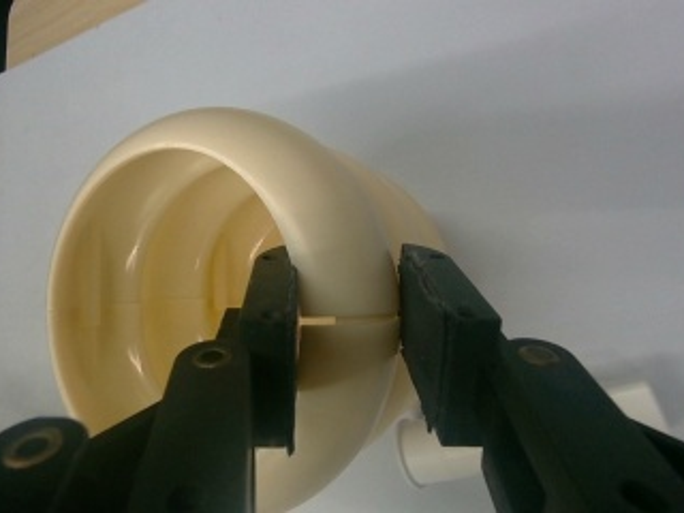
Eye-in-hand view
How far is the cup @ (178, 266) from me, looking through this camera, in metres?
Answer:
In this image, the depth of the cup @ (178, 266) is roughly 0.190 m.
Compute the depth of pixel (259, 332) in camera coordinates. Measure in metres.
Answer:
Measured from the camera, pixel (259, 332) is 0.075 m away.
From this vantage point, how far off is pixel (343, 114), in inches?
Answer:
Pixel (343, 114) sits 9.0 in from the camera.
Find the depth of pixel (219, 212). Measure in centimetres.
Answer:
Pixel (219, 212) lies at roughly 18.4 cm from the camera.
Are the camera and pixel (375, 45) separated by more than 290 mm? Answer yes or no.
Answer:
no
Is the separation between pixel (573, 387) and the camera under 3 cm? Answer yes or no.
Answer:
no
